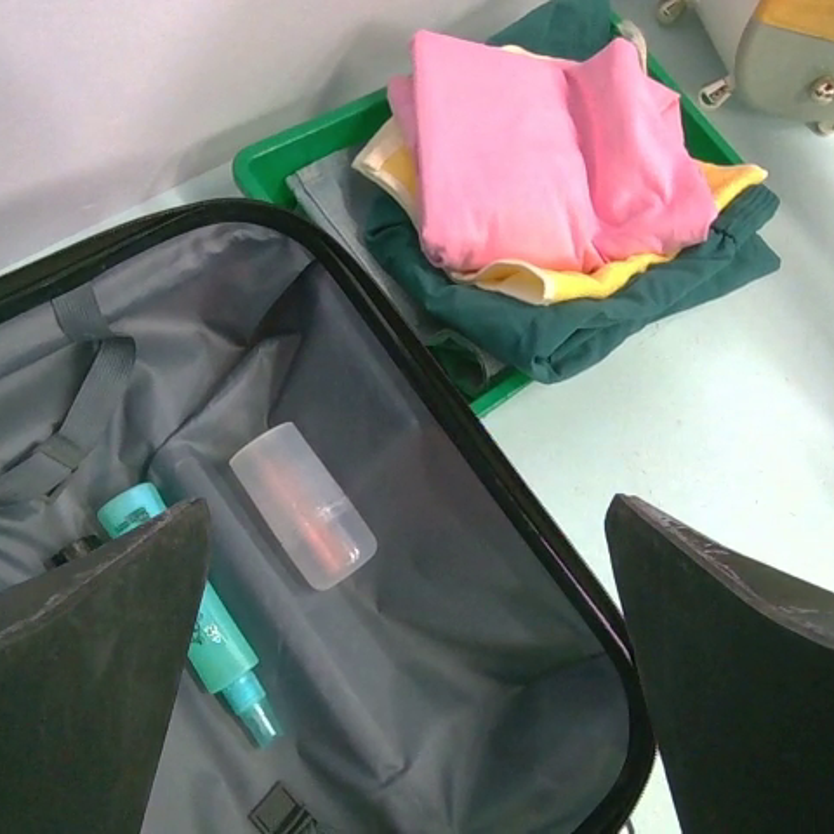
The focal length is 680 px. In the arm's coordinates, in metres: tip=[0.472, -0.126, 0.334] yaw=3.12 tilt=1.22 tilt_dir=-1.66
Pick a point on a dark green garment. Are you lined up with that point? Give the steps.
Dark green garment: pixel (551, 343)
Where the gripper would land, going straight down: (335, 606)
Offset right in the image ≈ 0.119 m
Offset up in the image ≈ 0.149 m
Image right, in the arm's axes = (cos(yaw), sin(yaw)) = (cos(3.12), sin(3.12)) = (-1.000, 0.022)
Image up, in the arm's axes = (-sin(yaw), cos(yaw)) = (-0.022, -1.000)
Move = offset right × image right + offset up × image up = 0.119 × (-1.000, 0.022) + 0.149 × (-0.022, -1.000) = (-0.122, -0.146) m
Target = tip + move = (0.472, -0.126) + (-0.122, -0.146) = (0.350, -0.272) m
Length of the move = √((-0.122)² + (-0.146)²) = 0.190 m
Lined up (within 0.02 m)? 0.190 ≥ 0.02, so no
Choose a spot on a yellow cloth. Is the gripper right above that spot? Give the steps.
Yellow cloth: pixel (386, 160)
Where the gripper would land, going straight down: (335, 606)
Offset right in the image ≈ 0.021 m
Offset up in the image ≈ 0.303 m
Image right, in the arm's axes = (cos(yaw), sin(yaw)) = (cos(3.12), sin(3.12)) = (-1.000, 0.022)
Image up, in the arm's axes = (-sin(yaw), cos(yaw)) = (-0.022, -1.000)
Move = offset right × image right + offset up × image up = 0.021 × (-1.000, 0.022) + 0.303 × (-0.022, -1.000) = (-0.028, -0.303) m
Target = tip + move = (0.472, -0.126) + (-0.028, -0.303) = (0.444, -0.429) m
Length of the move = √((-0.028)² + (-0.303)²) = 0.304 m
Lined up (within 0.02 m)? 0.304 ≥ 0.02, so no
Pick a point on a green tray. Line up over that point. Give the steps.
Green tray: pixel (266, 164)
Where the gripper would land, going straight down: (335, 606)
Offset right in the image ≈ -0.063 m
Offset up in the image ≈ 0.302 m
Image right, in the arm's axes = (cos(yaw), sin(yaw)) = (cos(3.12), sin(3.12)) = (-1.000, 0.022)
Image up, in the arm's axes = (-sin(yaw), cos(yaw)) = (-0.022, -1.000)
Move = offset right × image right + offset up × image up = -0.063 × (-1.000, 0.022) + 0.302 × (-0.022, -1.000) = (0.056, -0.303) m
Target = tip + move = (0.472, -0.126) + (0.056, -0.303) = (0.528, -0.429) m
Length of the move = √(0.056² + (-0.303)²) = 0.308 m
Already lined up (within 0.02 m)? 0.308 ≥ 0.02, so no
